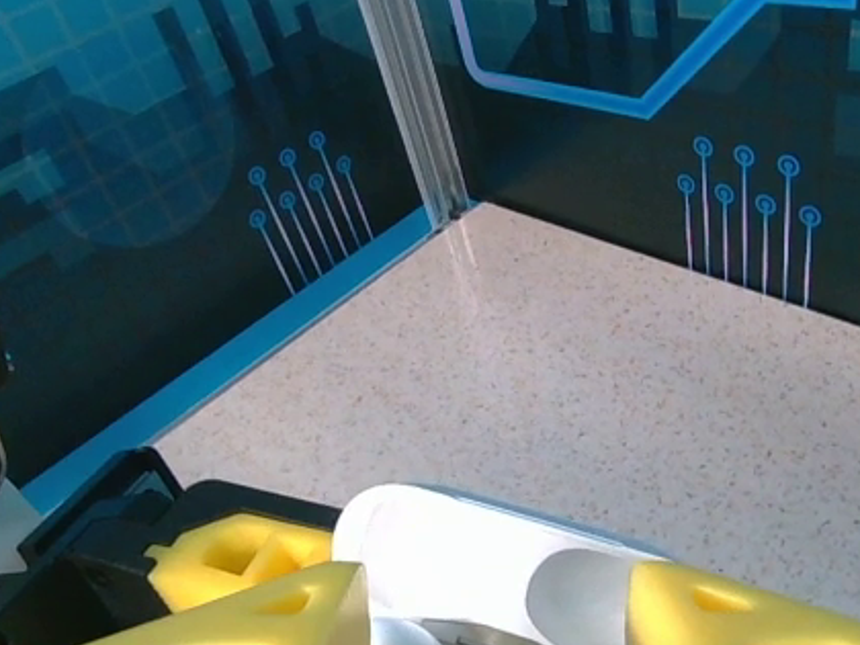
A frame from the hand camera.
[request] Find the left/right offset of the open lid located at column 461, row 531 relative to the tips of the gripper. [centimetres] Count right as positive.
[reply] -0.5
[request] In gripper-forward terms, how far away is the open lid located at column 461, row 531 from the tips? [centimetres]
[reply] 2.5
